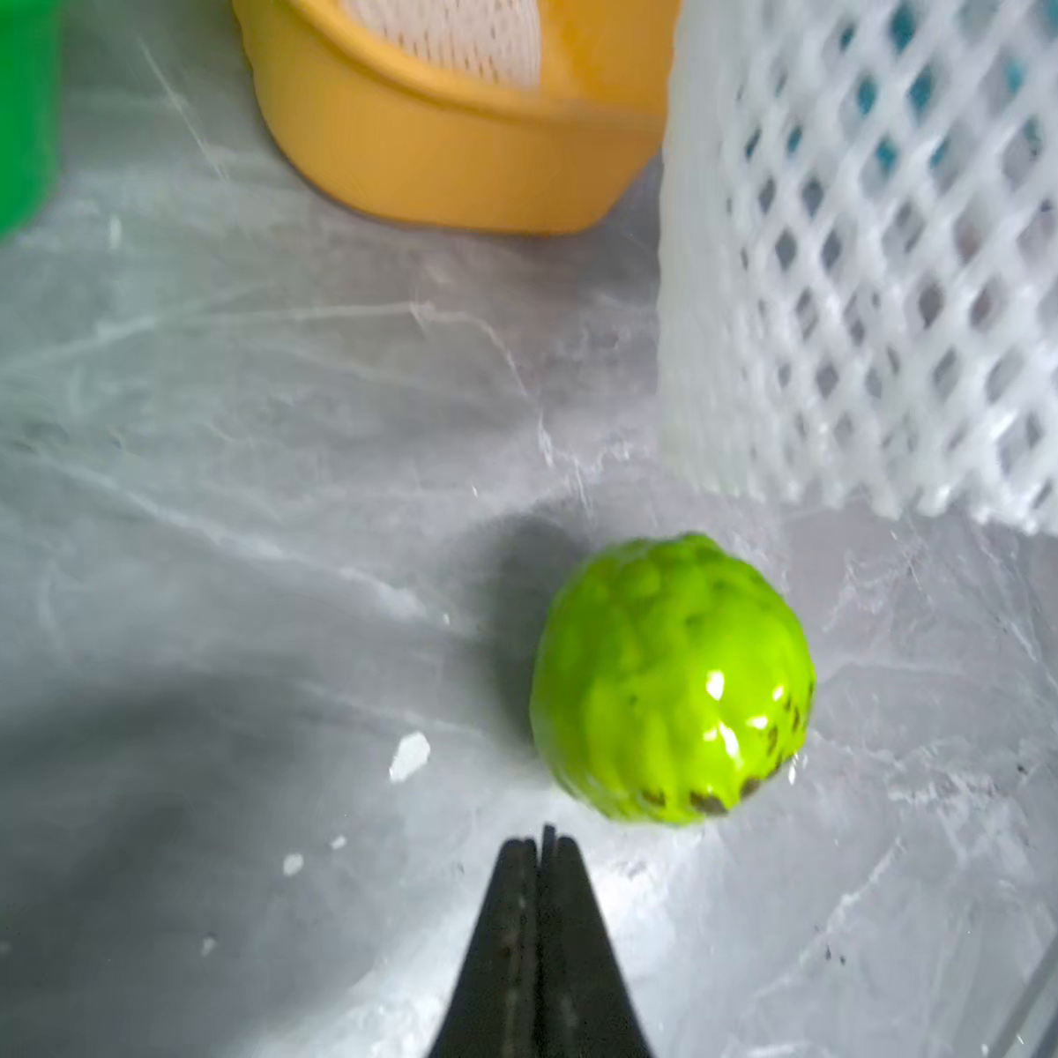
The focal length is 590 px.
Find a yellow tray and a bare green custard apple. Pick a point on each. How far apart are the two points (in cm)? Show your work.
Yellow tray: at (428, 145), depth: about 17.5 cm
Bare green custard apple: at (674, 685), depth: about 13.2 cm
Gap in the image plane: about 15.3 cm
Depth gap = 17.5 - 13.2 = 4.3 cm
Straight-line distance = sqrt(gap in the image plane^2 + depth gap^2) = sqrt(15.3^2 + 4.3^2) = 15.9 cm
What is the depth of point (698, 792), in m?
0.13
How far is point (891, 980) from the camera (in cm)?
21.5
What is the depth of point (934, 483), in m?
0.08
